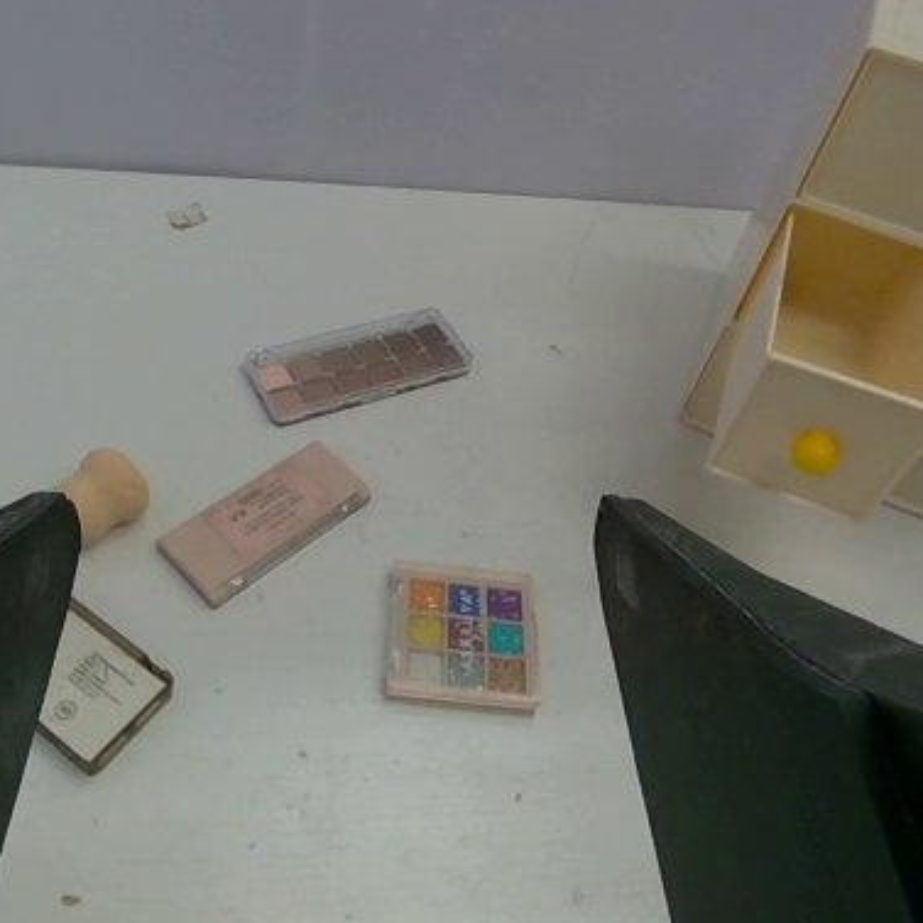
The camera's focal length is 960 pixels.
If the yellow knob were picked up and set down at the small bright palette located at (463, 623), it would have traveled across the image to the left.
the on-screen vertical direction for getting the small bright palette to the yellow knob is up
